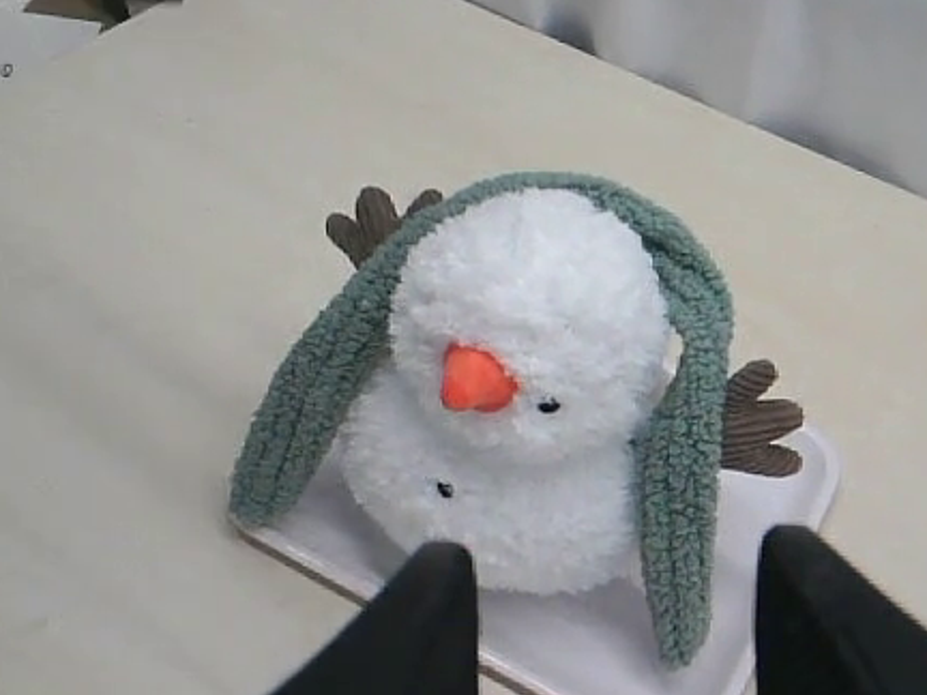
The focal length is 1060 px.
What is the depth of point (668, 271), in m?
0.36
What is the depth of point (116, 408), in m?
0.55
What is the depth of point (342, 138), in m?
0.70
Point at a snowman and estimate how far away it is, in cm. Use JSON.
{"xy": [488, 391], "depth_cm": 33.6}
